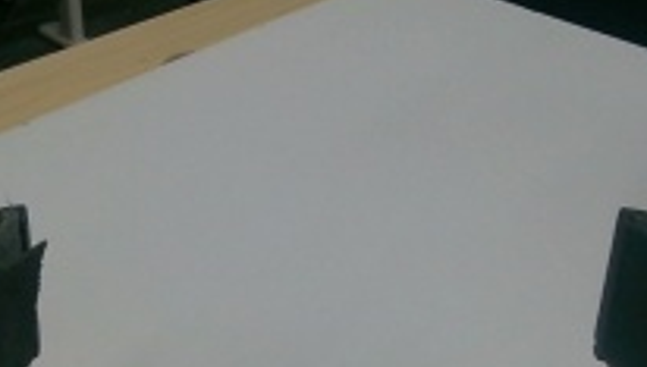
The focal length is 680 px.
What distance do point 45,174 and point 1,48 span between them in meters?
1.771

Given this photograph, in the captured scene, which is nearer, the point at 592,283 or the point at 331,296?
the point at 331,296

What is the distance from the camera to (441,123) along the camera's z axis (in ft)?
1.346

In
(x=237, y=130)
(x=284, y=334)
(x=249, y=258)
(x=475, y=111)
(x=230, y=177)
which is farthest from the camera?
(x=475, y=111)

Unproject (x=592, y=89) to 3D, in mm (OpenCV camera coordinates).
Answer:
(176, -62, 472)

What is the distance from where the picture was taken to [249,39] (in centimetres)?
46.9

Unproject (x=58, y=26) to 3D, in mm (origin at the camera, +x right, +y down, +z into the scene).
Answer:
(-792, -468, 1964)

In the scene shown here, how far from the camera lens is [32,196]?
1.001 feet

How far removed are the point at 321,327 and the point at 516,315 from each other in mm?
83

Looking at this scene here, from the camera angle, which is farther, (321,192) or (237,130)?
(237,130)

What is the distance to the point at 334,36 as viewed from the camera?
0.489 m

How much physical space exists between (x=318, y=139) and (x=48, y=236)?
15.6 centimetres

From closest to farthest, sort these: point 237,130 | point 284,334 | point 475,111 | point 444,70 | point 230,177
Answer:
point 284,334
point 230,177
point 237,130
point 475,111
point 444,70

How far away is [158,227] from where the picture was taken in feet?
0.988

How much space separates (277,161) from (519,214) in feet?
0.406

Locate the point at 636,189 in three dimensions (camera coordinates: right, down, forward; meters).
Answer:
(0.165, 0.004, 0.380)

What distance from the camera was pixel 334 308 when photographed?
278 mm

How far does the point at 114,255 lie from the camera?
0.926ft

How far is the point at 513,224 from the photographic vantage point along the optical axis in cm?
34.1

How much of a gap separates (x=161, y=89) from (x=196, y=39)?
0.123m

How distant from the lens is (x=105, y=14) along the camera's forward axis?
6.897 feet

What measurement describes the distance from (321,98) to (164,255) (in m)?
0.166

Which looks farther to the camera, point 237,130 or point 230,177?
point 237,130
